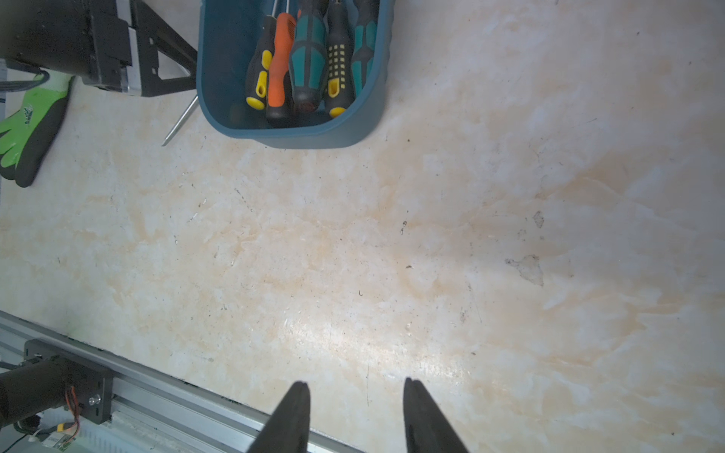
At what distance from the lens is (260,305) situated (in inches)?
10.84

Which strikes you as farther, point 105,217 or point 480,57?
point 105,217

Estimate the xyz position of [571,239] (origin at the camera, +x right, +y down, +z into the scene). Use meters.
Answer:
(0.160, -0.001, 0.190)

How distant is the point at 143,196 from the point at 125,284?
11.5 cm

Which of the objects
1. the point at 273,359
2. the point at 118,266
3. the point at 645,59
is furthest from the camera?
the point at 118,266

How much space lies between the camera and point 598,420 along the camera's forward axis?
185 mm

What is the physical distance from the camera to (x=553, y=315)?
0.19 metres

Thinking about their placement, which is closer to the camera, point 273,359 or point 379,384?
point 379,384

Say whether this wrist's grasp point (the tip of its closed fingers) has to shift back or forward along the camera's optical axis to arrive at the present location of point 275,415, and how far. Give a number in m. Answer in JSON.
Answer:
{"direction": "back", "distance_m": 0.020}

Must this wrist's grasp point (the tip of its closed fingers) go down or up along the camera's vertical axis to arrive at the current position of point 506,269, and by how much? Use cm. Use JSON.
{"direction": "up", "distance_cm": 2.9}

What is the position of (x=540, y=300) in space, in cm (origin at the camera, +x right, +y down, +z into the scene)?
(14.2, 4.3, 19.6)

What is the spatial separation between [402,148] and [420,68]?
6.6 centimetres

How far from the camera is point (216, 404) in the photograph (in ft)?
0.95

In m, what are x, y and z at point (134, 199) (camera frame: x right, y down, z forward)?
(-0.296, -0.050, 0.338)

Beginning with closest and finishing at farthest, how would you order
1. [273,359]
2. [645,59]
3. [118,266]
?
[645,59] → [273,359] → [118,266]

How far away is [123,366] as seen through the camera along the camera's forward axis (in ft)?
1.12

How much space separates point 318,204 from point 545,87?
8.19 inches

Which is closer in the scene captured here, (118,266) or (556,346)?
(556,346)

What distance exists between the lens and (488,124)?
207mm

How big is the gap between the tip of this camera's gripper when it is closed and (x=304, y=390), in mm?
20

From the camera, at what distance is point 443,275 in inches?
8.58

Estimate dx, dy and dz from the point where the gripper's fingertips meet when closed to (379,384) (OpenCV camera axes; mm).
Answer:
(20, 74, 140)

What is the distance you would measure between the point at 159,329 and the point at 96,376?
0.12m

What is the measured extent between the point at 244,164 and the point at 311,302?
0.16 metres

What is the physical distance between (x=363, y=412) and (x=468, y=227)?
18.5 cm

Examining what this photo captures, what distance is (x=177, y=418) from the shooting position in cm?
31.0

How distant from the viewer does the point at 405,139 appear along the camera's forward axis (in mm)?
227
